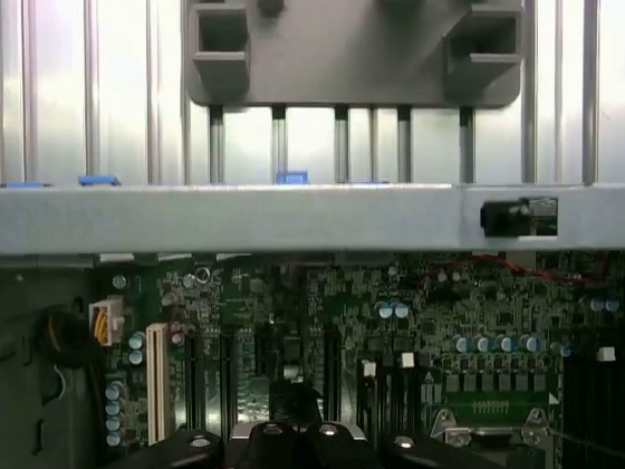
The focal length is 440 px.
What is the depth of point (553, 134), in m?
0.28
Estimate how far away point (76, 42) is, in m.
0.28
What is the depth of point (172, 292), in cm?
26.2
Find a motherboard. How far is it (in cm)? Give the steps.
Location: (450, 345)
Endpoints: (105, 368), (564, 368)
Apparent size = 564 − 105 = 459 px
Real size ≈ 27.5 cm
Distance from the camera = focal length × real size / apparent size = 440 × 27.5 / 459 = 26.4 cm
